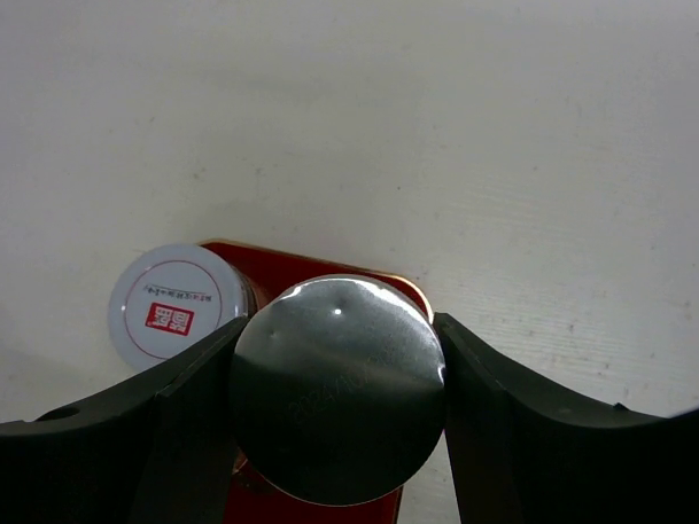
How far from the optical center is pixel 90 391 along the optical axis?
11.46 inches

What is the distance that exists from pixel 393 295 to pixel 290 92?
0.262m

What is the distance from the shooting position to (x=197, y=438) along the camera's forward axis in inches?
3.88

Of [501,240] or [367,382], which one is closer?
[367,382]

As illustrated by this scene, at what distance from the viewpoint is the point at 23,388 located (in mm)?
293

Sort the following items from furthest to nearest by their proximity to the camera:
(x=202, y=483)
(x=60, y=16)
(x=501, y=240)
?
(x=60, y=16) > (x=501, y=240) > (x=202, y=483)

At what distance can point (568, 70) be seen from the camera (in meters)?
0.330

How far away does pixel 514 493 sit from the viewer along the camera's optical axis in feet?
0.235

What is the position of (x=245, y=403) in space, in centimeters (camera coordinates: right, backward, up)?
(-2.6, -11.2, -3.5)

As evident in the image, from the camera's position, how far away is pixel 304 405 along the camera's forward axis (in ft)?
0.364

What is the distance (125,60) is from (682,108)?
0.417 metres

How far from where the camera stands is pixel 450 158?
0.317 metres

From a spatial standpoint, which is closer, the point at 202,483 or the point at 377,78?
the point at 202,483

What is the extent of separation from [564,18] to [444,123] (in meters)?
0.130

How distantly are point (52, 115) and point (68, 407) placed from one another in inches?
13.61

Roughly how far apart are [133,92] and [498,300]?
307 mm

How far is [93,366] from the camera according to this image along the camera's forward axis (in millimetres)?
295

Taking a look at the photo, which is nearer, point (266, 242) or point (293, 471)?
point (293, 471)

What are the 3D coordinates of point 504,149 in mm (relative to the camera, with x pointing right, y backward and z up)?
(110, -317, 80)

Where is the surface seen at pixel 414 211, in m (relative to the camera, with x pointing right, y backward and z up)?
(0.045, -0.310, 0.035)

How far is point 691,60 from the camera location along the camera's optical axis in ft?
1.074

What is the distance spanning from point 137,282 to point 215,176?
137mm

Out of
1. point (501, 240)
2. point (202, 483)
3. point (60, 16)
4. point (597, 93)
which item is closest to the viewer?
point (202, 483)
